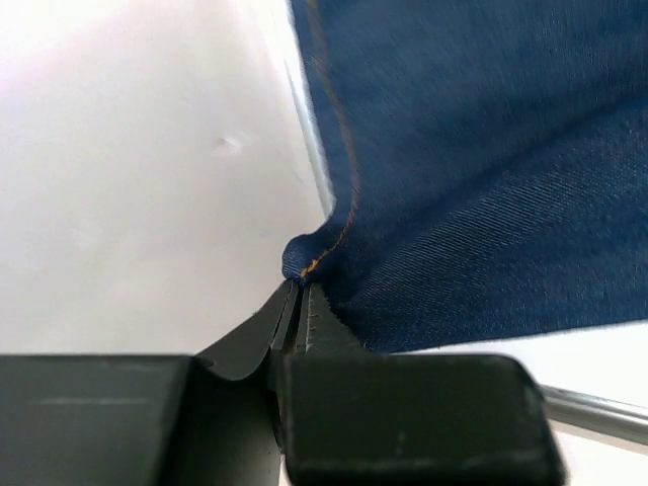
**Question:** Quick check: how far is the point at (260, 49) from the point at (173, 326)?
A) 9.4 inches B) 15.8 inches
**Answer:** A

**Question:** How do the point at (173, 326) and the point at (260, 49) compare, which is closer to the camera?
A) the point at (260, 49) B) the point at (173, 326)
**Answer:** A

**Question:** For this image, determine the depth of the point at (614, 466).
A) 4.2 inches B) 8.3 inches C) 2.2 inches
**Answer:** B

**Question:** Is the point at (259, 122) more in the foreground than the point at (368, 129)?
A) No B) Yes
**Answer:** A

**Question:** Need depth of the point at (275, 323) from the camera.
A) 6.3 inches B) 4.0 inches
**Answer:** B

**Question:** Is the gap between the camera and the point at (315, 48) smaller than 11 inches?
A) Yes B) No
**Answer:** A

